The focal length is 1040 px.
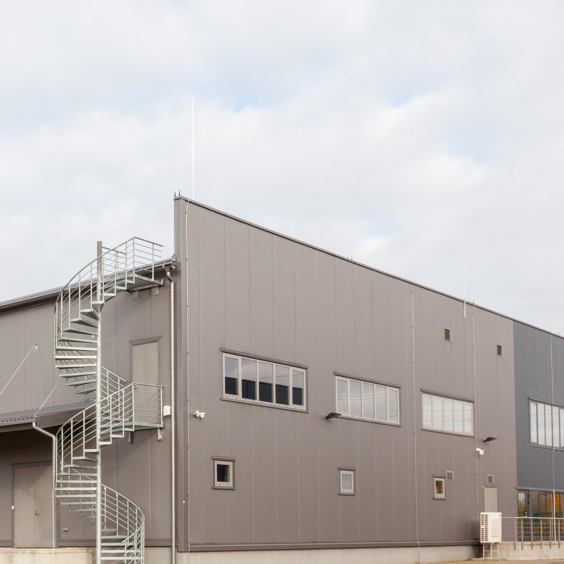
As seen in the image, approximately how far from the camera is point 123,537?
24.0 meters

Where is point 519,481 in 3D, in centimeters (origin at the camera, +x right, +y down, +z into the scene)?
(861, 728, 3828)

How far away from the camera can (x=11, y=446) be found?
27.3m

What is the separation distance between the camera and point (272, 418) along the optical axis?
2638 cm

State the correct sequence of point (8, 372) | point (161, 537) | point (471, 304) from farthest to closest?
point (471, 304), point (8, 372), point (161, 537)

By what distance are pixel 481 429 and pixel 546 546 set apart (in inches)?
185

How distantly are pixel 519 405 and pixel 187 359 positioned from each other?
18.8 meters

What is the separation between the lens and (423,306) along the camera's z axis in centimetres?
3362

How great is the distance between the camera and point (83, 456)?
24250 millimetres

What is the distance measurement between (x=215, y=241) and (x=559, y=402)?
71.7 ft

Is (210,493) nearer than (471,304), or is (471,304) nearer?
(210,493)

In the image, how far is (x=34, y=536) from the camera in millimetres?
26333

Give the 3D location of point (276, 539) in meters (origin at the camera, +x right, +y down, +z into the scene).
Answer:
(-0.13, 6.43, 25.81)

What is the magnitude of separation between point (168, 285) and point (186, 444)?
3.79 meters

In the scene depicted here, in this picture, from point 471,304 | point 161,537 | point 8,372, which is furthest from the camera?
point 471,304

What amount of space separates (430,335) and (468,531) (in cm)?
668

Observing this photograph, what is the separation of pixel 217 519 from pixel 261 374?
13.2ft

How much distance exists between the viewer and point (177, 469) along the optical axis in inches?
929

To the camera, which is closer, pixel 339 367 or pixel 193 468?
pixel 193 468

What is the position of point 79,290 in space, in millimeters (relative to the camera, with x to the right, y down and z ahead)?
(-5036, 214, 25449)

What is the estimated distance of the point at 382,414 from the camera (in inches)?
1209

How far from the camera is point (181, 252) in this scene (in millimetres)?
24230

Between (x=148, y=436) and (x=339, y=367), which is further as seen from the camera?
(x=339, y=367)
